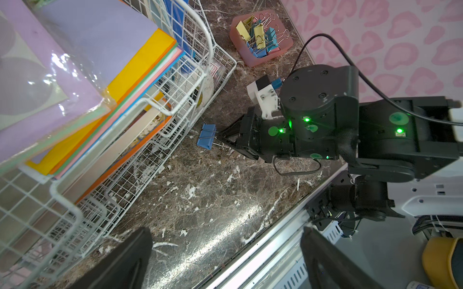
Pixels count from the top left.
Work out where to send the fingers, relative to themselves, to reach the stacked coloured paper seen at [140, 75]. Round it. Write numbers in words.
eight centimetres left, seven centimetres up, nine centimetres forward
